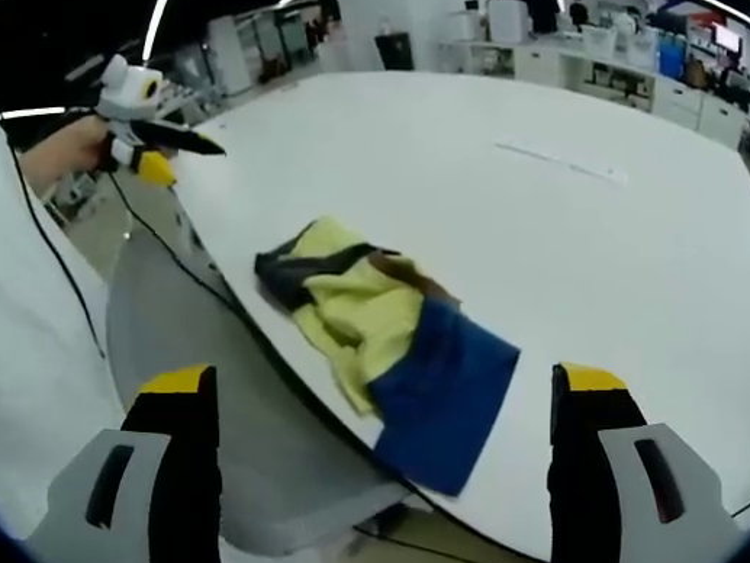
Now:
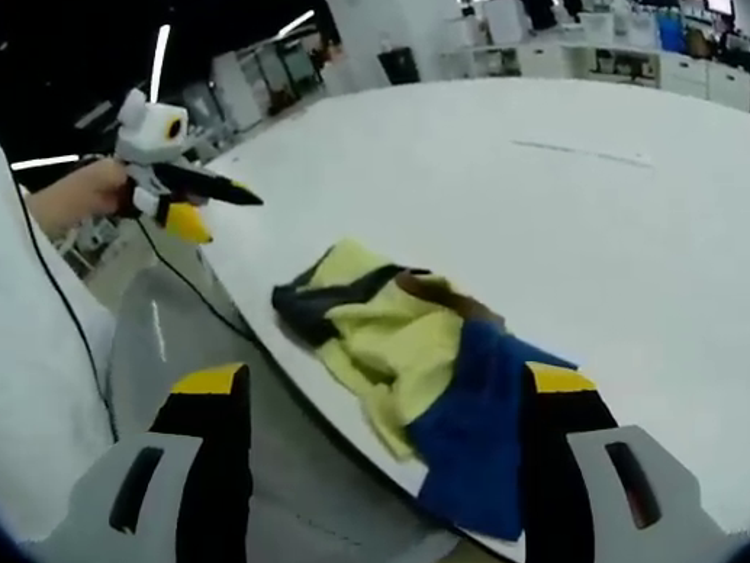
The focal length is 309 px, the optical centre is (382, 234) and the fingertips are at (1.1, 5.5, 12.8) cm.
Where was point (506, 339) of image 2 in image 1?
[460, 319]
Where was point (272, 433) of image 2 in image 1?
[247, 394]
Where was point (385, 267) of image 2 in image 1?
[359, 245]
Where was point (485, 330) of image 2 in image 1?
[441, 309]
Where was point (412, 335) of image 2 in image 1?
[379, 307]
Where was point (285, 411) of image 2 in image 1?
[260, 370]
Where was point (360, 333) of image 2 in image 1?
[333, 301]
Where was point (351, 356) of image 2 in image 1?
[324, 321]
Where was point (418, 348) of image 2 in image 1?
[383, 319]
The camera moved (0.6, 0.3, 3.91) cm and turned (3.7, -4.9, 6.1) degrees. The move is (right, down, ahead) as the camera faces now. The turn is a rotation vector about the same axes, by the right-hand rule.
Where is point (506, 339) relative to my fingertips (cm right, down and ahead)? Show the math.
Same point in image 1: (460, 319)
Lens distortion: too large to triangulate
Estimated depth ≈ 22.2 cm
Right of the camera ≈ 10.0 cm
Down from the camera ≈ 8.4 cm
Offset = (right, down, depth) - fingertips = (10.0, 8.4, 22.2) - (1.1, 5.5, 12.8) = (8.9, 2.9, 9.4) cm
If I closed now, would that point be between the fingertips? no
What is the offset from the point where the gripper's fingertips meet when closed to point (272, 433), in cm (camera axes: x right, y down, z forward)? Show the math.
Same point in image 1: (247, 394)
Lens distortion: too large to triangulate
Estimated depth ≈ 26.2 cm
Right of the camera ≈ -11.7 cm
Down from the camera ≈ 21.1 cm
Offset = (right, down, depth) - fingertips = (-11.7, 21.1, 26.2) - (1.1, 5.5, 12.8) = (-12.8, 15.6, 13.4) cm
If I closed now, would that point be between the fingertips? no
